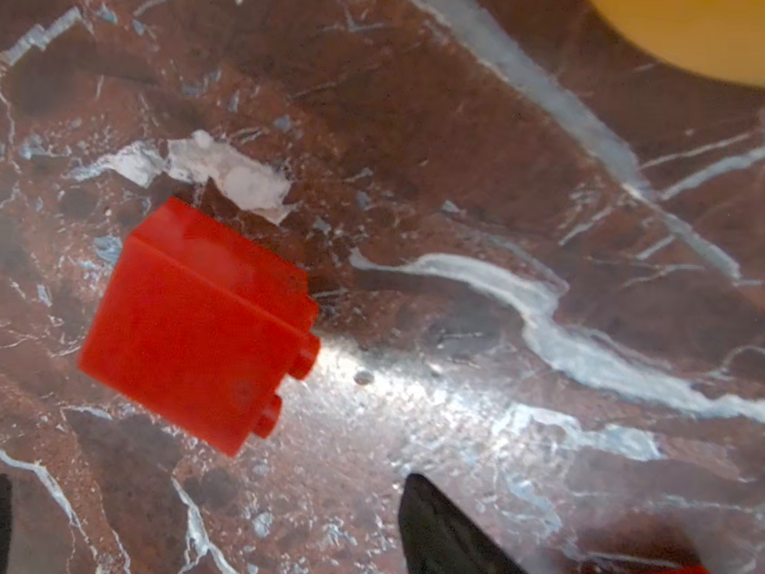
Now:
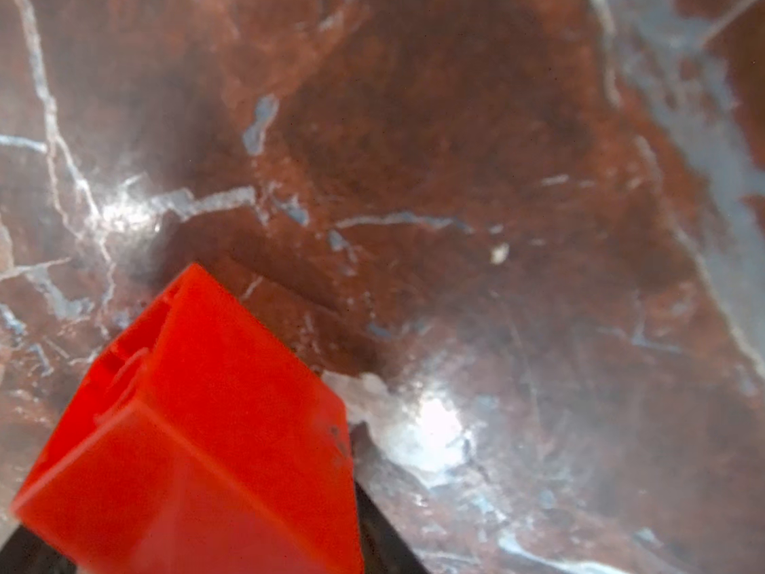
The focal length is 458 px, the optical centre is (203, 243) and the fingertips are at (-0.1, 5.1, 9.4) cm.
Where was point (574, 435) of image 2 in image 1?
[352, 128]
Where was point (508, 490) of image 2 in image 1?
[333, 203]
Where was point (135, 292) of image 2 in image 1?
[28, 122]
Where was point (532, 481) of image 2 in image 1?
[345, 187]
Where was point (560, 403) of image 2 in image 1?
[330, 103]
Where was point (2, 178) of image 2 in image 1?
out of view
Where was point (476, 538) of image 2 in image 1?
[333, 264]
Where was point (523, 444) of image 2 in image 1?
[323, 152]
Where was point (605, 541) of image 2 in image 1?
[424, 227]
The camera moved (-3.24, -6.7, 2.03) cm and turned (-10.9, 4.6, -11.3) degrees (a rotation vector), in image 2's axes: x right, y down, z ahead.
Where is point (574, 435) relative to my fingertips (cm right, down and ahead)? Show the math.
Same point in image 1: (352, 128)
Lens distortion: small
Without the rotation = (352, 128) rotated by (10.9, -4.6, 11.3) degrees = (349, 64)
Parallax in y = 64 − 435 = -371 px
Pixels from centre = 64 − 243 = -179 px
Depth = (focal length × move down − pixels from centre × move ahead) / parallax = (458 × (-6.7) − (-179) × 2.03) / (-371) = (-3068.6 − (-363.37)) / (-371) = -2705.23 / (-371) = 7.3 cm
Right of the camera ≈ 5.9 cm
Down from the camera ≈ 2.9 cm
Offset = (right, down, depth) − fingertips = (5.9, 2.9, 7.3) − (-0.1, 5.1, 9.4) = (6.0, -2.2, -2.1) cm
Between the fingers? no
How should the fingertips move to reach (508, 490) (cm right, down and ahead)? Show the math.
Same point in image 1: (333, 203)
Lens distortion: small
Without the rotation = (333, 203) rotated by (10.9, -4.6, 11.3) degrees = (311, 138)
Parallax in y = 138 − 490 = -352 px
Pixels from centre = 138 − 243 = -105 px
Depth = (focal length × move down − pixels from centre × move ahead) / parallax = (458 × (-6.7) − (-105) × 2.03) / (-352) = (-3068.6 − (-213.15)) / (-352) = -2855.45 / (-352) = 8.1 cm
Right of the camera ≈ 5.4 cm
Down from the camera ≈ 4.1 cm
Offset = (right, down, depth) − fingertips = (5.4, 4.1, 8.1) − (-0.1, 5.1, 9.4) = (5.5, -1.0, -1.3) cm
Between the fingers? no
